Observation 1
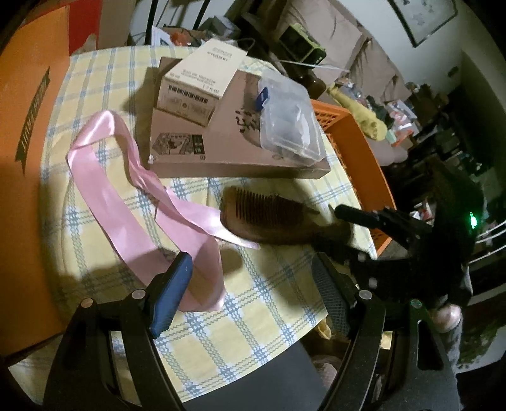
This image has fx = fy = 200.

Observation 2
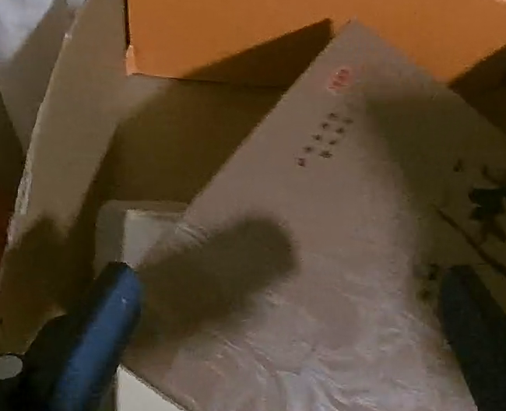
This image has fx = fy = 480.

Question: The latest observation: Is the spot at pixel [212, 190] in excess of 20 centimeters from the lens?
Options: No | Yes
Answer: No

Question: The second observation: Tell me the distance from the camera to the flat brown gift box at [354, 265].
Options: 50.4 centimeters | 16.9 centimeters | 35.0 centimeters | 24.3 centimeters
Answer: 16.9 centimeters

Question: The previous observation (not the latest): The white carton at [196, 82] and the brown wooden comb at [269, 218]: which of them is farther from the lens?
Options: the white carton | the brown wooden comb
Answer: the brown wooden comb

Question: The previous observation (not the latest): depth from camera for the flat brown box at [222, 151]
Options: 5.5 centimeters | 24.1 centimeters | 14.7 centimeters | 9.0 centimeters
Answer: 14.7 centimeters

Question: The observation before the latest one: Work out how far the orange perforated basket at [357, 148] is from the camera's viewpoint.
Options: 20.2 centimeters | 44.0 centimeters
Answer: 44.0 centimeters

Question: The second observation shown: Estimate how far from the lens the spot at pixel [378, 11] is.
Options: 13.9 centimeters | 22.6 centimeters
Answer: 22.6 centimeters

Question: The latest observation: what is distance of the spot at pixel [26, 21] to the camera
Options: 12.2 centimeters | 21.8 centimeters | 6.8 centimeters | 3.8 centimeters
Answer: 21.8 centimeters

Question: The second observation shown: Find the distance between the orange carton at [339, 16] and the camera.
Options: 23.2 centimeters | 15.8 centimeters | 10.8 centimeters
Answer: 23.2 centimeters

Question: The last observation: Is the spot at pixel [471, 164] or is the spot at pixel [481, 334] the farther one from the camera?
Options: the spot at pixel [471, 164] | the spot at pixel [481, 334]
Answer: the spot at pixel [471, 164]

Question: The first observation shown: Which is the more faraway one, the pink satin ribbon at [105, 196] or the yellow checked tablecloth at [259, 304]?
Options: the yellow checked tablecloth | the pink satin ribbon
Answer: the yellow checked tablecloth

